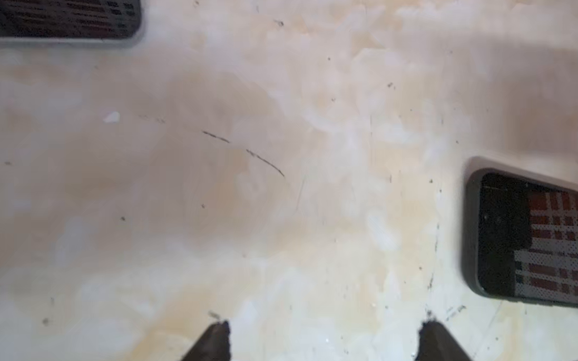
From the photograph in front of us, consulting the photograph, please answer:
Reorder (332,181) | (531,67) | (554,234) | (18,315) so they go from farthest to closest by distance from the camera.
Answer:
(531,67) > (554,234) > (332,181) > (18,315)

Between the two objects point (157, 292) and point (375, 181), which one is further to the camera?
point (375, 181)

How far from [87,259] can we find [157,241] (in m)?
0.028

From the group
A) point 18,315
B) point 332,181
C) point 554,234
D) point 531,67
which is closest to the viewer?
point 18,315

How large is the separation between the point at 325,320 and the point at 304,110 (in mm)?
106

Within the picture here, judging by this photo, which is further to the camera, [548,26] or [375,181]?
[548,26]

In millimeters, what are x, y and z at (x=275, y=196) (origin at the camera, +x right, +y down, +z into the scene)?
(-6, 7, 192)

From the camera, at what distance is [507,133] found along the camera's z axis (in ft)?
0.779

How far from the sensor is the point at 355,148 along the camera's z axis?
0.206m

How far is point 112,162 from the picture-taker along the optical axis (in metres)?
0.174

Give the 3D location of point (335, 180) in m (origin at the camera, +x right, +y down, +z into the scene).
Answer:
(0.027, -0.001, 0.201)

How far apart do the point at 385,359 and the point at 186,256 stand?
11.7 cm

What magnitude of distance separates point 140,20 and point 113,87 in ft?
0.110

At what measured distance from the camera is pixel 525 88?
0.246 m

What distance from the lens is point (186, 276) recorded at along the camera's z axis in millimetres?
178

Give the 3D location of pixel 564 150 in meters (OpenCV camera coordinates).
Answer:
(0.210, -0.021, 0.250)

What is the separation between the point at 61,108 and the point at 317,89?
0.413 feet

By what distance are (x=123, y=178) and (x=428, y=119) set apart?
0.177 metres

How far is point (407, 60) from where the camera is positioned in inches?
8.73

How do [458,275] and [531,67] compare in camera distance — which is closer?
[458,275]

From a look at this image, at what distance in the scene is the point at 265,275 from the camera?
0.187 meters

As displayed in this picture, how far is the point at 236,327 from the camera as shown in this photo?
0.594 feet

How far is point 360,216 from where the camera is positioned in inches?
7.98
